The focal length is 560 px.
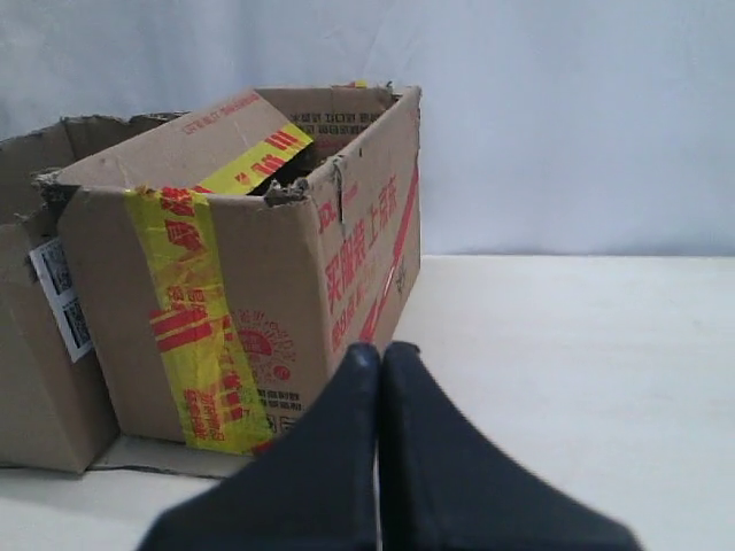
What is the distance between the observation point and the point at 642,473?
1.251ft

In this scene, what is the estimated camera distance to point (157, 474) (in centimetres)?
41.7

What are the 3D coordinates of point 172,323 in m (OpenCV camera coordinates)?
(-0.126, 0.046, 0.372)

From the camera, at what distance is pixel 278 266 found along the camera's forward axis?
332 mm

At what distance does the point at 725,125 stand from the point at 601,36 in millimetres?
158

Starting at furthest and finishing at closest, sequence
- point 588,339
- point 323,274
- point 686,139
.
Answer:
point 686,139 > point 588,339 > point 323,274

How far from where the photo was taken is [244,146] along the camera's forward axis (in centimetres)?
50.5

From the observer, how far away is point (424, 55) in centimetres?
60.1

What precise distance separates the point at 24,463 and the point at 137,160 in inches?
9.57

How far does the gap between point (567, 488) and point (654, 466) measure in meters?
0.064

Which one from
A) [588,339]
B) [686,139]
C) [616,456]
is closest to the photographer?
[616,456]

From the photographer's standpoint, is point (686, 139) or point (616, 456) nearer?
point (616, 456)

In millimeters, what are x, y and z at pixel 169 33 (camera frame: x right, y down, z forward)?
(-220, -245, 638)

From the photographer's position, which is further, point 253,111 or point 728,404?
point 253,111

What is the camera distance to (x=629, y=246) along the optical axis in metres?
0.654

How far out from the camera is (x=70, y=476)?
0.423 m

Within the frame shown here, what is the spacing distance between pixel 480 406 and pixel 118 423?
0.939ft

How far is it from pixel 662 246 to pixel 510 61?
0.895ft

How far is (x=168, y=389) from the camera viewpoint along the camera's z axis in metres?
0.406

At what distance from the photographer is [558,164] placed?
0.628m

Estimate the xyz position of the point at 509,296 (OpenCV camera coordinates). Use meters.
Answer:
(0.150, 0.046, 0.595)

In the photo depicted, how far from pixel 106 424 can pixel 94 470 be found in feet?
0.109
